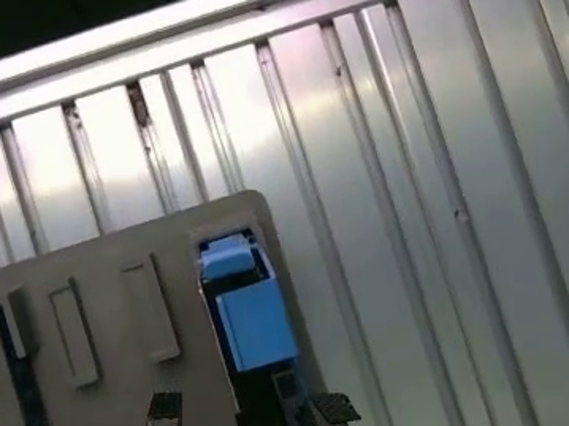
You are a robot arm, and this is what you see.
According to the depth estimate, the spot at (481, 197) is 38.0 cm from the camera.
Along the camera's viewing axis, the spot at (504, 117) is 38.3 cm out.
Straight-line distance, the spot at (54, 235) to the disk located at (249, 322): 19.3 cm.
